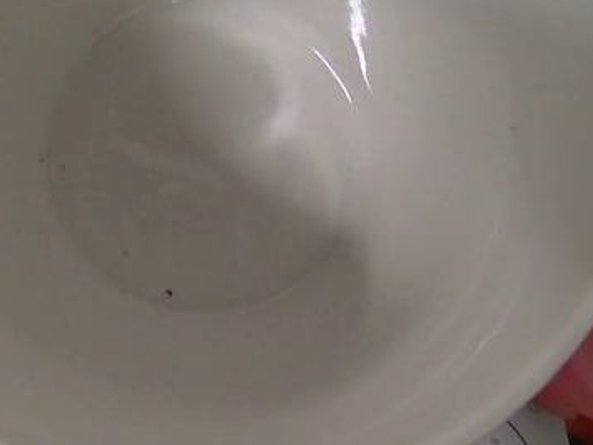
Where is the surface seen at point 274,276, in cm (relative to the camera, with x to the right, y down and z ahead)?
(-0.4, 1.1, 12.7)

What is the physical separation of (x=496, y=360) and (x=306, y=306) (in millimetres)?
49

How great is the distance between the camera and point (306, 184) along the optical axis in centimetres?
13.0

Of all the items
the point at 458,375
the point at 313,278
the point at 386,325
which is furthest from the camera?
the point at 313,278

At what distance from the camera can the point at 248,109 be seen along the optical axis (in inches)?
5.10

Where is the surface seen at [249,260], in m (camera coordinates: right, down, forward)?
(-0.009, 0.007, 0.128)

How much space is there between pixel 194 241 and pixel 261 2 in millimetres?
48

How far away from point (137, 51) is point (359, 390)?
8.3cm

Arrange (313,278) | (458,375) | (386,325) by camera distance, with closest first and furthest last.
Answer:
(458,375)
(386,325)
(313,278)

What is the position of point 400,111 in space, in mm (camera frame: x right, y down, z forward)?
(18, -19, 113)

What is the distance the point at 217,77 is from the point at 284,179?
24 mm

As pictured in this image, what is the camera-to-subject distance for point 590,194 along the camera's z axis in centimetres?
7.0

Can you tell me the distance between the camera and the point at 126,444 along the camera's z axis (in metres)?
0.061

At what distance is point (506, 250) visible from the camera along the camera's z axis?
0.260ft

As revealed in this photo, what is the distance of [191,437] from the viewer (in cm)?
6.5

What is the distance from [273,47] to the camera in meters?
0.128

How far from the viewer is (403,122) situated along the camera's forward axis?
11.2 centimetres

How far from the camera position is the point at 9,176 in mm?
99

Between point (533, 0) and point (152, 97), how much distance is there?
0.074m

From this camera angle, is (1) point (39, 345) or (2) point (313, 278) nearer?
(1) point (39, 345)

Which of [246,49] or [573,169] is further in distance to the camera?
[246,49]

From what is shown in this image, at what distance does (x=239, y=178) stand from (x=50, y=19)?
46 millimetres

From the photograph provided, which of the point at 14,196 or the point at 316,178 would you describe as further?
the point at 316,178
